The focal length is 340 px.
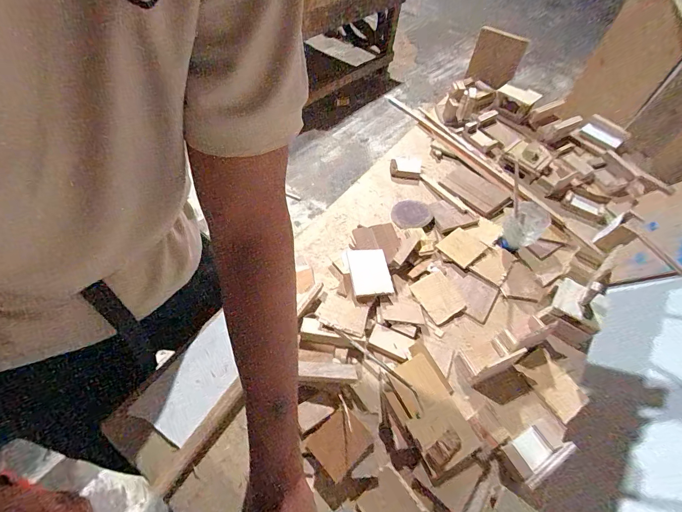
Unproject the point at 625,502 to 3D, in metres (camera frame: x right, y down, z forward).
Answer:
(0.630, 0.544, 0.762)

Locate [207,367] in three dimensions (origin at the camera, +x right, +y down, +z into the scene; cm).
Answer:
(-20.0, 16.6, 51.4)

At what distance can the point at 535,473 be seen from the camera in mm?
429

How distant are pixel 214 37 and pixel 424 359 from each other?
47.1 centimetres

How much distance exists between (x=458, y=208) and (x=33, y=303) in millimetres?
666

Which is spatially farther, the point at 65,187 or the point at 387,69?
the point at 387,69

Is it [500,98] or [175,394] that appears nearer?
[175,394]

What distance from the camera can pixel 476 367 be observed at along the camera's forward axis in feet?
1.70

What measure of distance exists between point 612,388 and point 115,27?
1284 millimetres

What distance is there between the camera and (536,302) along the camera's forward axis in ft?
1.91

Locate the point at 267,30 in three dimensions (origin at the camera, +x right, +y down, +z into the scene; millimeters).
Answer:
(-44, -134, 204)

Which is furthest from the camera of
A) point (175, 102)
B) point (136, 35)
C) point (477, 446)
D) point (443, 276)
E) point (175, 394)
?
point (443, 276)

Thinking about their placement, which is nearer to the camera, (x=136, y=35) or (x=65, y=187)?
(x=136, y=35)

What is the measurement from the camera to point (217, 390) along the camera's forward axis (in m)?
0.50

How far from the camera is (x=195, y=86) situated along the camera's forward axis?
0.20m

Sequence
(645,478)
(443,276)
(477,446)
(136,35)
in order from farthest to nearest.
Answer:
(645,478) → (443,276) → (477,446) → (136,35)

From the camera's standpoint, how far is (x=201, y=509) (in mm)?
421

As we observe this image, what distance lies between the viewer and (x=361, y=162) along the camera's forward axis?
208.8cm

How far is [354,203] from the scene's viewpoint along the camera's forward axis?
718mm

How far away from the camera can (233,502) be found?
1.389 feet

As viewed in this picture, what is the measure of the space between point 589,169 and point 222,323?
0.81 meters

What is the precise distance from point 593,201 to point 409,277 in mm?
471

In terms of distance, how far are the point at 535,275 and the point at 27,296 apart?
710mm
